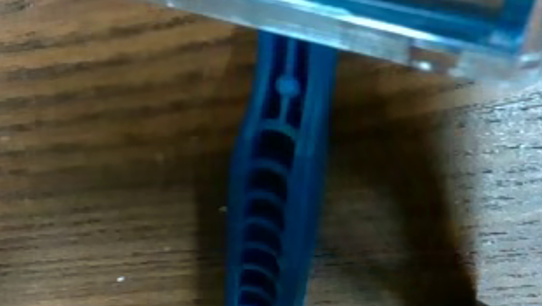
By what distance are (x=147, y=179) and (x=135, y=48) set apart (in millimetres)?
20

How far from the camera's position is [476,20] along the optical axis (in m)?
0.04

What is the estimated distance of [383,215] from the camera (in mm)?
86

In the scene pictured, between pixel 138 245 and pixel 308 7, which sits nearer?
pixel 308 7

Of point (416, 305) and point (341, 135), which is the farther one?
point (416, 305)

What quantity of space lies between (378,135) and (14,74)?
47 mm

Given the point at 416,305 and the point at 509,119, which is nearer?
the point at 509,119

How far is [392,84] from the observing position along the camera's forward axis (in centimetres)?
7.2

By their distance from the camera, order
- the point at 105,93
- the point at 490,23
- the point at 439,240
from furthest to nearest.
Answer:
the point at 439,240 → the point at 105,93 → the point at 490,23

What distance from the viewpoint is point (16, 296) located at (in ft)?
0.30

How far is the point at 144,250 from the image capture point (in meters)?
0.09

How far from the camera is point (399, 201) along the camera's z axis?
8.4cm

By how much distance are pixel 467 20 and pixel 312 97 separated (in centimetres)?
2.2

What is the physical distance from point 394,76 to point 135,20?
3.2cm

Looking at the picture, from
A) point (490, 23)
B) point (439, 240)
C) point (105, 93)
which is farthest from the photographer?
point (439, 240)

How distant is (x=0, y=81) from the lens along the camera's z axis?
2.58 inches

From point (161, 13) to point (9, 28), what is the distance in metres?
0.02

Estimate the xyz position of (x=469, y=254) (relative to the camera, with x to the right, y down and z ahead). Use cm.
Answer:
(3.0, 1.5, 9.3)

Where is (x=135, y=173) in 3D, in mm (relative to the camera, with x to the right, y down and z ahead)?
(-19, 3, 77)

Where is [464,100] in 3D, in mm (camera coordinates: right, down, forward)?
(24, -7, 74)

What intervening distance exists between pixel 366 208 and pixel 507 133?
0.02m

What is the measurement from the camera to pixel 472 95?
0.07 m

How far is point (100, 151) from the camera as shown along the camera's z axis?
7.4cm
